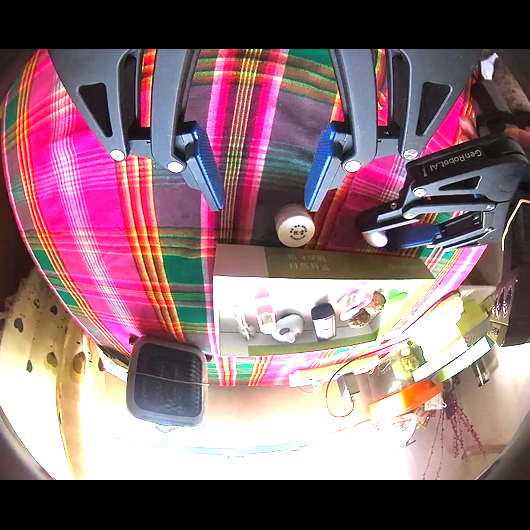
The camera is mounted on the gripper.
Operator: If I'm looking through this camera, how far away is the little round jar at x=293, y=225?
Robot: Roughly 137mm
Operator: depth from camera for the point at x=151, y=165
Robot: Roughly 111mm
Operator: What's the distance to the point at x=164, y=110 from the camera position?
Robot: Roughly 46mm
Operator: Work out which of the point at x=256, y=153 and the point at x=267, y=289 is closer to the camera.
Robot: The point at x=256, y=153
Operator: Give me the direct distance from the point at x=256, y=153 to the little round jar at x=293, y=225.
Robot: Roughly 55mm
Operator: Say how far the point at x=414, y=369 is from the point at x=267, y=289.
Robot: Roughly 667mm
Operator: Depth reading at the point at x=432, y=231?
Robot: Roughly 131mm
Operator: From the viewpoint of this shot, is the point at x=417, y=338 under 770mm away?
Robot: Yes
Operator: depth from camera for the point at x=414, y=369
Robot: Roughly 476mm
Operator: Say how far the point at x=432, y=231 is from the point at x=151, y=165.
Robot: Roughly 223mm
